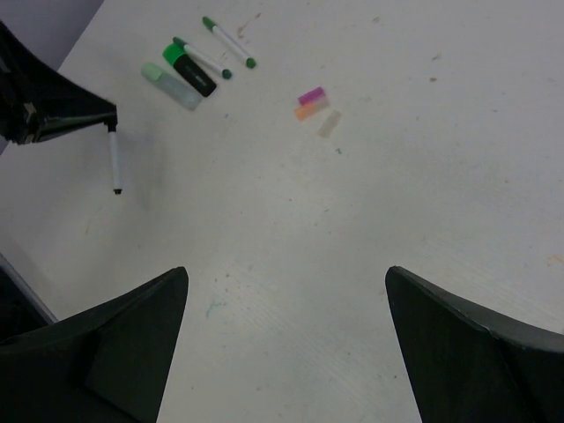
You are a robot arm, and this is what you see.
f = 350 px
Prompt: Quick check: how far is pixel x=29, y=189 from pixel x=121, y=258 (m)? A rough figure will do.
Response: Approx. 0.23 m

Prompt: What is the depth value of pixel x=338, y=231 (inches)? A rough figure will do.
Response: Approx. 14 in

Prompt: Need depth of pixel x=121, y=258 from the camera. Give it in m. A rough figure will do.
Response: Approx. 0.45 m

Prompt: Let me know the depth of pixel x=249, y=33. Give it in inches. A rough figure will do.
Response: Approx. 18 in

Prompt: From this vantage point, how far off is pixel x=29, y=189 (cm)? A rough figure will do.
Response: Approx. 54 cm

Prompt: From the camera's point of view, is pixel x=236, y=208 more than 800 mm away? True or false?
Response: False

